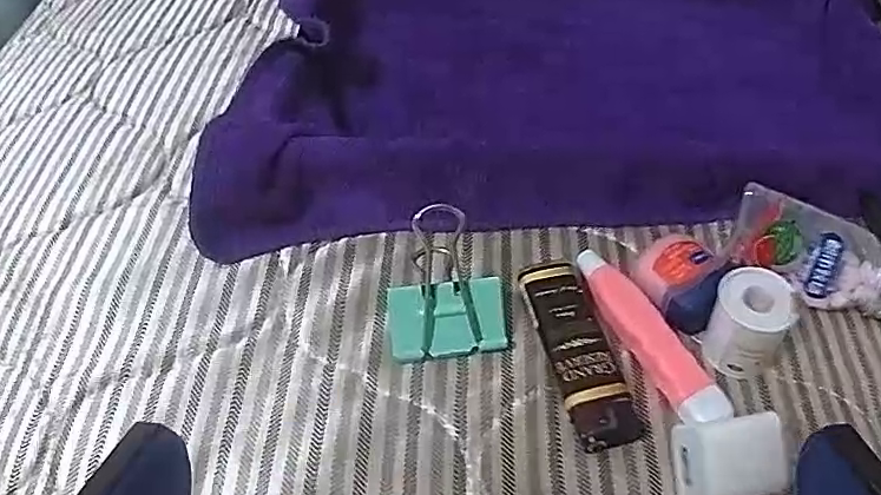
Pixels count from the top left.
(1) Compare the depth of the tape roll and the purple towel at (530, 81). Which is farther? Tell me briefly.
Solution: It's the purple towel.
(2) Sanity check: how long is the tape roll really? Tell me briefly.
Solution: Around 4.1 centimetres long.
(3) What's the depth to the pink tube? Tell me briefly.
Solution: It's roughly 26.4 centimetres from the lens.
